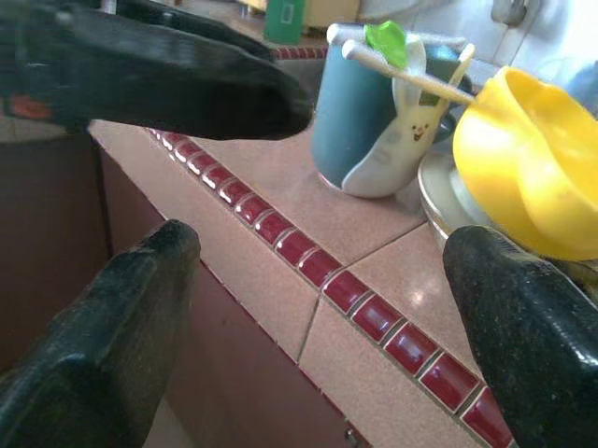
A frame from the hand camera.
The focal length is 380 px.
The camera sees the cup near 360,130 at a depth of 21.7 cm.
From the lens, the spot at pixel 463,281 is about 8.8 cm away.
From the viewpoint of this photo, the bowl near 524,168 is 15.4 cm away.
Looking through the camera, the spot at pixel 434,411 is about 15.2 cm away.
The nearer to the camera, of the spot at pixel 357,267 and the spot at pixel 227,207, is the spot at pixel 357,267.
The camera depth at the spot at pixel 420,100 is 20.5 cm.
The spot at pixel 521,414 has a depth from the camera of 6.7 cm.
The camera's distance to the spot at pixel 356,288 comes out to 18.4 cm.
